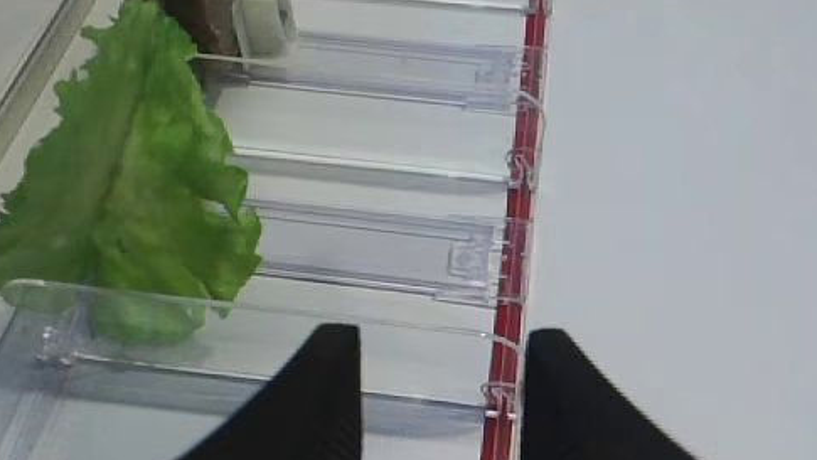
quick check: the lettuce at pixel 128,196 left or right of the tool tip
Left.
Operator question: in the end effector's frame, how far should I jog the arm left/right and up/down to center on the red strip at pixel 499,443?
Right 1.8 cm and down 12.1 cm.
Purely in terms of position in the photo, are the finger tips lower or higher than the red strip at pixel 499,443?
Higher.
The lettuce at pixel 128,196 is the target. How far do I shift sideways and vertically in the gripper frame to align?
Left 11.0 cm and down 3.5 cm.
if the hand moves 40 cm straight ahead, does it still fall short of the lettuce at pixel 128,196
No.
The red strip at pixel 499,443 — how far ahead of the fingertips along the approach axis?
13.6 cm.
